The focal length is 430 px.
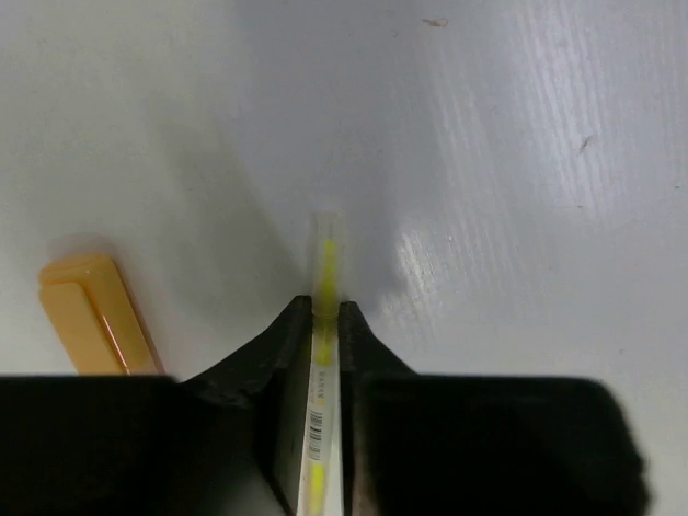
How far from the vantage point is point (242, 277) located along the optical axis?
14.5 cm

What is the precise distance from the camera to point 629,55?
0.120m

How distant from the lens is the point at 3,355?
157mm

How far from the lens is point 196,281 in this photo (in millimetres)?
146

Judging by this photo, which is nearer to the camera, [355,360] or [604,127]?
[355,360]

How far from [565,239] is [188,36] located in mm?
130

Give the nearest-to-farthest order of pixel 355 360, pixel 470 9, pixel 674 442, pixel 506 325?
pixel 355 360
pixel 470 9
pixel 506 325
pixel 674 442

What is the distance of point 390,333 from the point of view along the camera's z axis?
15.5 cm

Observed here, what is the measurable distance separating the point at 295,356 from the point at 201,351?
0.244ft

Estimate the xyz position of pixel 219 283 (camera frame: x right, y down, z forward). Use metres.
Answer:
(-0.042, 0.009, 0.146)

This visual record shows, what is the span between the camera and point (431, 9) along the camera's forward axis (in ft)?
0.377

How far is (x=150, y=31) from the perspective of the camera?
11.6cm

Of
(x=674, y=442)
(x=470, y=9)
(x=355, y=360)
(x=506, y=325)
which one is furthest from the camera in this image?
(x=674, y=442)

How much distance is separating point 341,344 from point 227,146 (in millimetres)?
69

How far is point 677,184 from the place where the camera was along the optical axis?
13.5 centimetres

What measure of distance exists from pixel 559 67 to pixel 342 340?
0.097m

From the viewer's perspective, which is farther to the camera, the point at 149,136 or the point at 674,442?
the point at 674,442

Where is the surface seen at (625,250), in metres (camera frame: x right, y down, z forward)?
(0.094, -0.003, 0.143)

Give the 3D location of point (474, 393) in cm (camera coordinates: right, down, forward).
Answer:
(1.0, 1.1, 3.4)

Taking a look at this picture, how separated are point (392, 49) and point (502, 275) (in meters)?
0.080

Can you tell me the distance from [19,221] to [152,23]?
7.7 cm

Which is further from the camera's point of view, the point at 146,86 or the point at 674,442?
the point at 674,442

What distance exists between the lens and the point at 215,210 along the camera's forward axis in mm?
136
